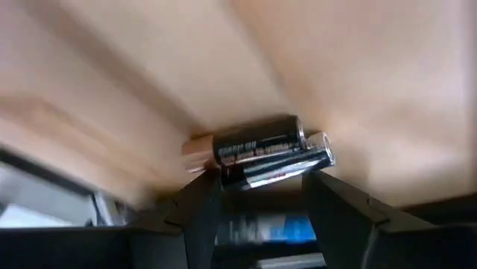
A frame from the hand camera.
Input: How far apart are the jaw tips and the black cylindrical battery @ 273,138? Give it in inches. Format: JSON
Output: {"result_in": 1.0}
